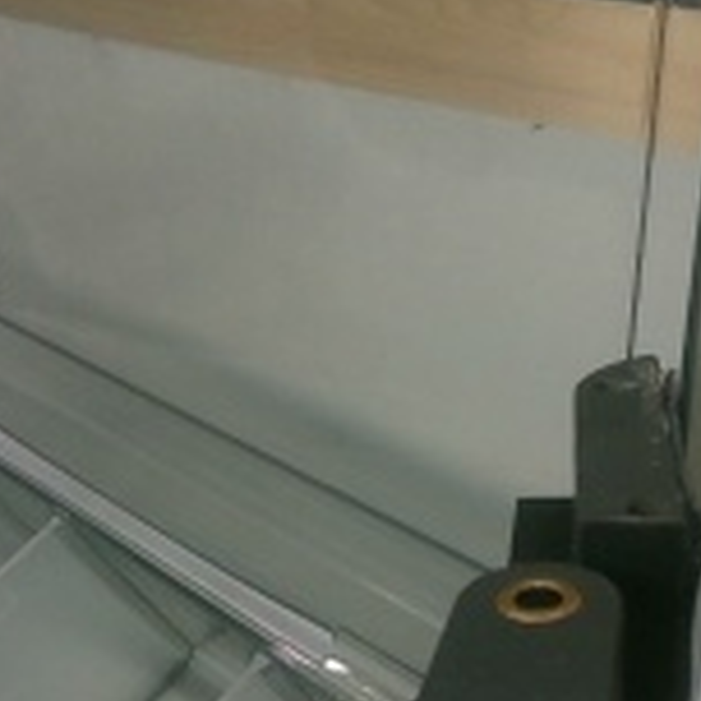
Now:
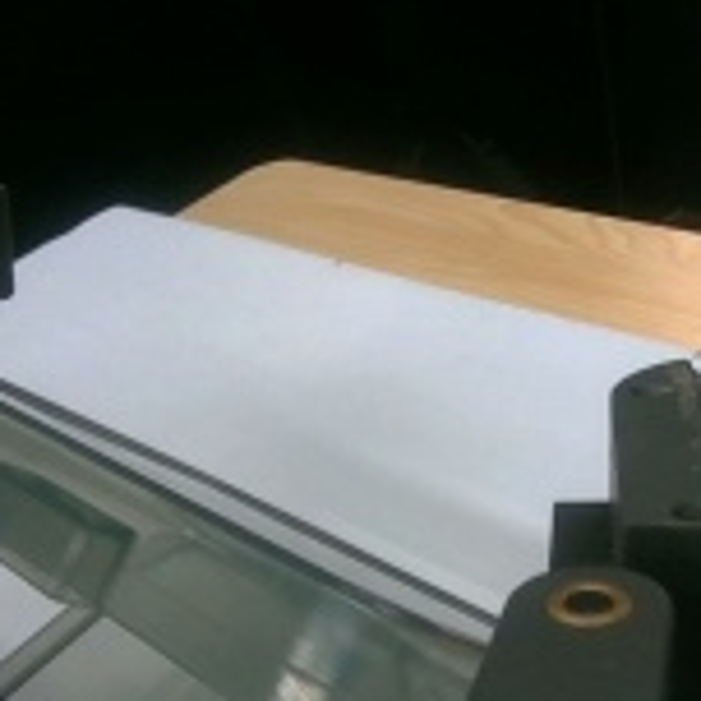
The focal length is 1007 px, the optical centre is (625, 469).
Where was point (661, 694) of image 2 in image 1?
on the gripper
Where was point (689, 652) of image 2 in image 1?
on the gripper
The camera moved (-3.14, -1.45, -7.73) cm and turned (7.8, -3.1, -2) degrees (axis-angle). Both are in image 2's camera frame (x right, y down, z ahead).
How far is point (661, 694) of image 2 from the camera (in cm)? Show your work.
Same point in image 1: it moves with the camera, so can't triangulate
Depth ≈ 6.6 cm
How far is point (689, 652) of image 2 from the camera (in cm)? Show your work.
Same point in image 1: it moves with the camera, so can't triangulate
Depth ≈ 8.5 cm
